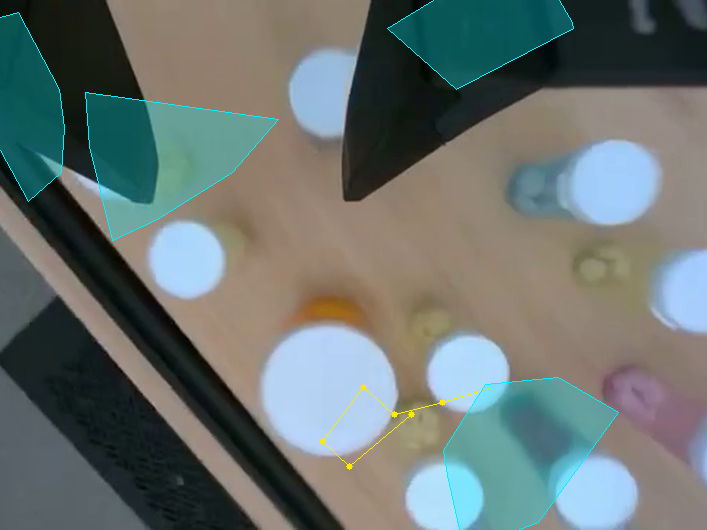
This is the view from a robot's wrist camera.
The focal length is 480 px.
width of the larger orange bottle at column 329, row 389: 45mm
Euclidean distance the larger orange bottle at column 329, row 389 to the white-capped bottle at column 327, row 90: 97mm
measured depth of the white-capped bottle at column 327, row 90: 150mm
